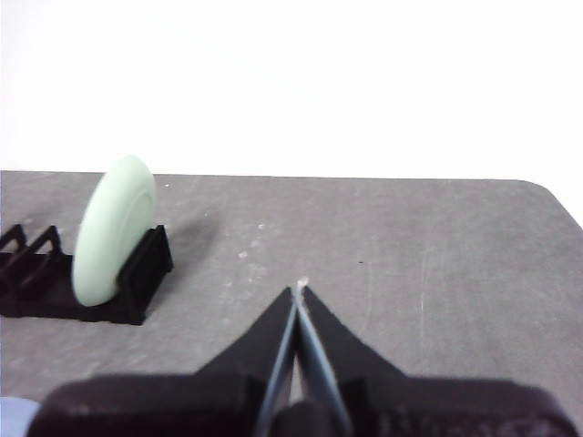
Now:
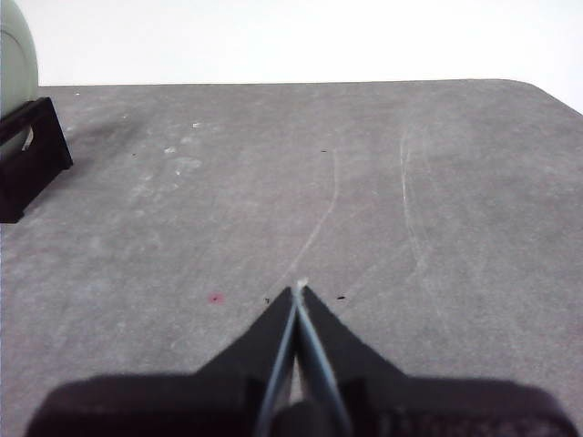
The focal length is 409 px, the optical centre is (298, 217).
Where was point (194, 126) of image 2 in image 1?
[260, 227]
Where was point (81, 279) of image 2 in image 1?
hidden
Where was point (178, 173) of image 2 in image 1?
[250, 280]
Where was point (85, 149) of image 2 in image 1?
[180, 251]
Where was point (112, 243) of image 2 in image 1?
[209, 349]
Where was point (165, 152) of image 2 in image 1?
[239, 256]
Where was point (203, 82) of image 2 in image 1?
[264, 174]
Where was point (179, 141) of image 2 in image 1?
[250, 245]
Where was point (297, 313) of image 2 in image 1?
on the gripper
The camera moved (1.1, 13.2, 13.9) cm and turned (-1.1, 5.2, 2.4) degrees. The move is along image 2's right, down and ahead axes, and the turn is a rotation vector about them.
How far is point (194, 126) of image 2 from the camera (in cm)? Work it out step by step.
In image 1: (260, 227)
Lens distortion: small
Without the rotation = (260, 227) rotated by (1.1, -5.2, -2.4) degrees = (222, 222)
Parallax in y = 222 - 126 = 96 px
Pixels from centre = 222 - 217 = 5 px
Depth = (focal length * move down - pixels from centre * move ahead) / parallax = (409 * 13.2 - 5 * 13.9) / 96 = (5398.8 - 69.5) / 96 = 5329.3 / 96 = 55.5 cm
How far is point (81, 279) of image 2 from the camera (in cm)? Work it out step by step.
In image 1: hidden, so can't triangulate
Depth: about 30.8 cm
